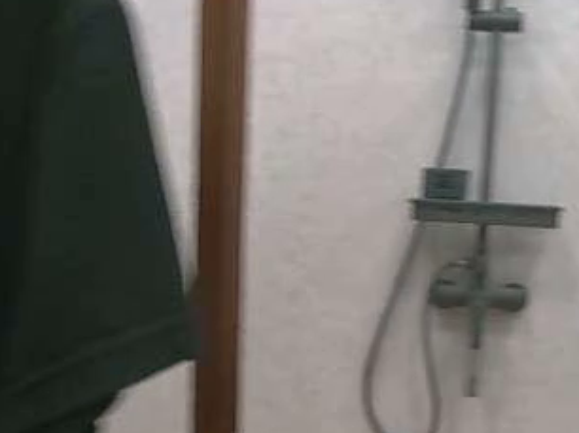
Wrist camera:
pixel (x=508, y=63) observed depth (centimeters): 147
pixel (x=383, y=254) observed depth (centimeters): 152
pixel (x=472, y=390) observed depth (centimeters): 138
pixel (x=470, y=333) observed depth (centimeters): 147
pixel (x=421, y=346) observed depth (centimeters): 150
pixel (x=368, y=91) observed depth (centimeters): 153
